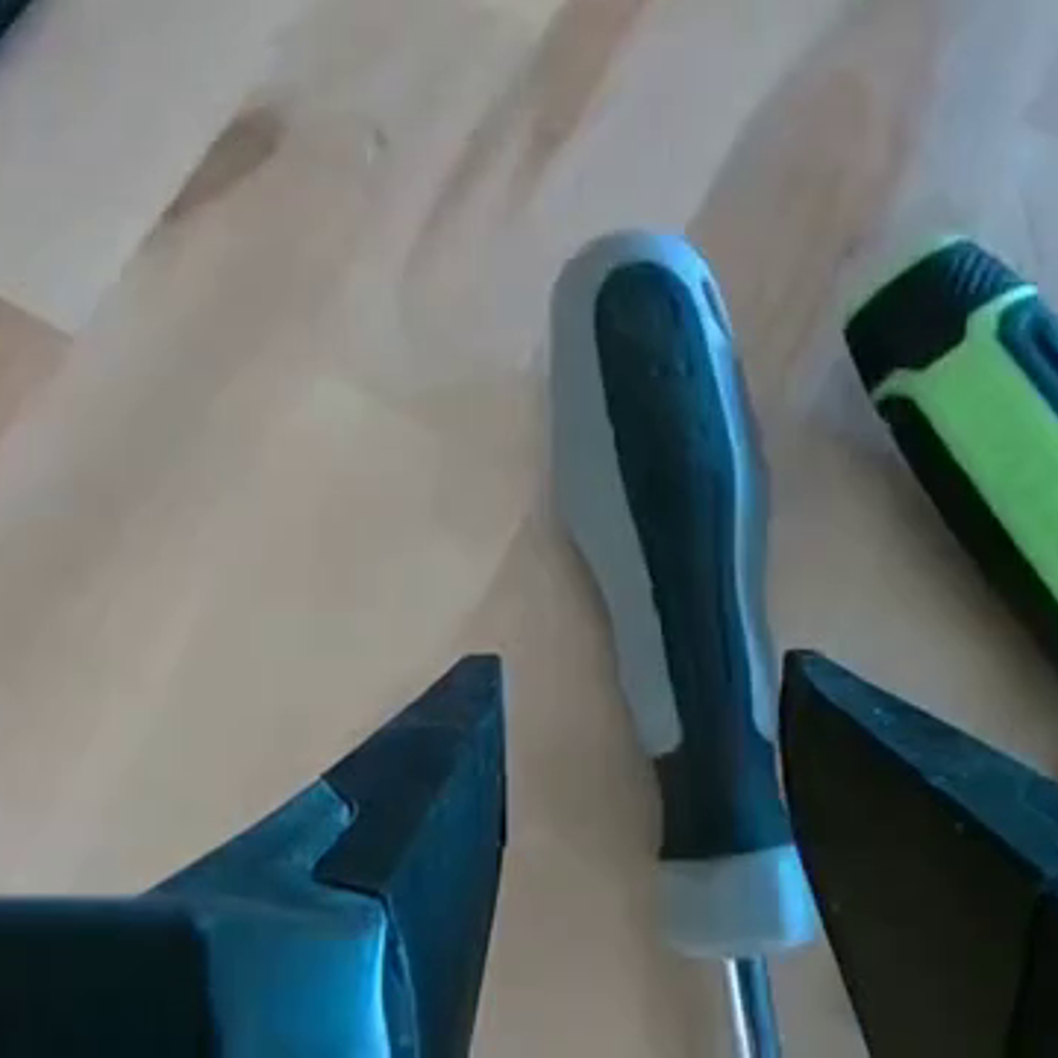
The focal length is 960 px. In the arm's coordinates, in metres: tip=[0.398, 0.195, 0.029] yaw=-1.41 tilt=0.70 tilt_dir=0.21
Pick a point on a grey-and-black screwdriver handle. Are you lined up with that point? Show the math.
Grey-and-black screwdriver handle: pixel (668, 556)
Going straight down, the gripper lands at: (646, 716)
Error right in the image ≈ 0.002 m
Error up in the image ≈ 0.020 m
Image right, in the arm's axes = (cos(yaw), sin(yaw)) = (cos(-1.41), sin(-1.41)) = (0.160, -0.987)
Image up, in the arm's axes = (-sin(yaw), cos(yaw)) = (0.987, 0.160)
Move = error right · image right + error up · image up = 0.002 · (0.160, -0.987) + 0.020 · (0.987, 0.160) = (0.020, 0.001) m
Target = tip + move = (0.398, 0.195) + (0.020, 0.001) = (0.418, 0.196) m
Length of the move = √(0.020² + 0.001²) = 0.02002 m
Lined up (within 0.02 m)? 0.02002 ≥ 0.02, so no
